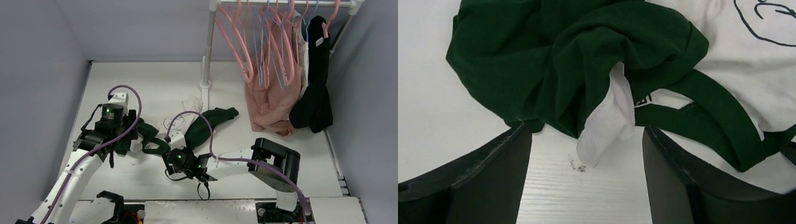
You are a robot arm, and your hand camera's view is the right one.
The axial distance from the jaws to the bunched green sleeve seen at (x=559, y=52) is 8.4 cm.
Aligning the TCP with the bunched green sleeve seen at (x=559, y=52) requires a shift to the left.
